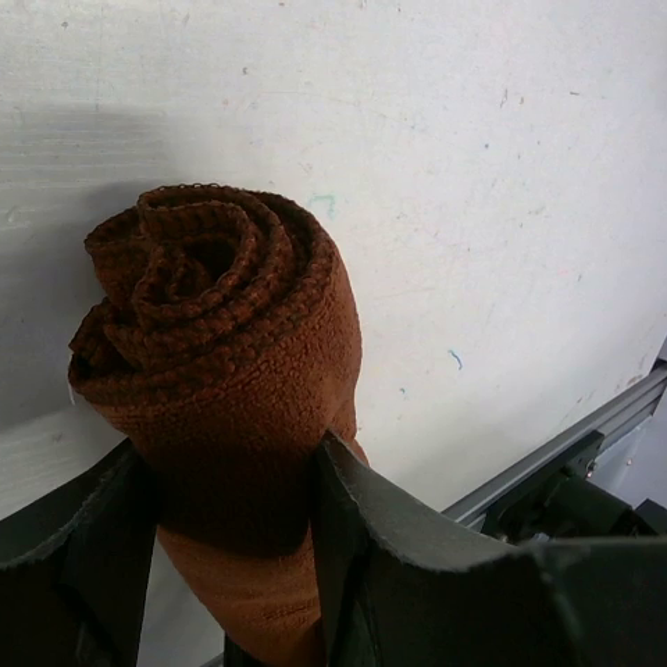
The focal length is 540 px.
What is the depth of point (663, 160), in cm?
37.2
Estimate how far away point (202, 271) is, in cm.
11.8
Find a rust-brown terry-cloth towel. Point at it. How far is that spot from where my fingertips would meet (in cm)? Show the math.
Where the fingertips would meet: pixel (236, 427), depth ≈ 14.8 cm
Rust-brown terry-cloth towel: pixel (218, 353), depth ≈ 10.1 cm
Ahead = object depth − fingertip depth = 10.1 − 14.8 = -4.7 cm
Right of the fingertips ≈ -0.1 cm
Down from the fingertips ≈ -2.1 cm
Straight-line distance = √(ahead² + right² + down²) = √((-4.7)² + (-0.1)² + (-2.1)²) = 5.1 cm
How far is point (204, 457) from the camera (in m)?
0.112
